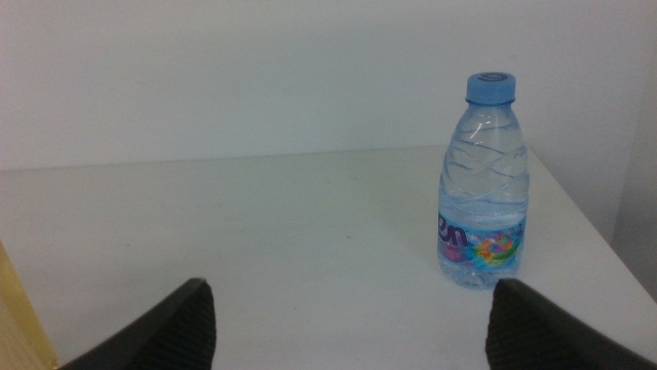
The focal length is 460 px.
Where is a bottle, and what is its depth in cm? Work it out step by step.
Pixel: (485, 176)
Edges: (476, 286), (493, 72)
Size in pixels = sqrt((493 - 476)^2 + (286 - 72)^2) = 215 px
True size ≈ 16.7 cm
Distance from the camera = focal length * true size / size in pixels = 460 * 16.7 / 215 = 35.7 cm
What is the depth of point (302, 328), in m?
0.36
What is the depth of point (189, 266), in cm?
44.0
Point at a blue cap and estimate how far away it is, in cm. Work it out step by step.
Pixel: (491, 85)
Edges: (467, 88), (514, 88)
Size in pixels = 514 - 467 = 47 px
True size ≈ 3.1 cm
Distance from the camera = focal length * true size / size in pixels = 460 * 3.1 / 47 = 30.3 cm
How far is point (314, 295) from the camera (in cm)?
39.2
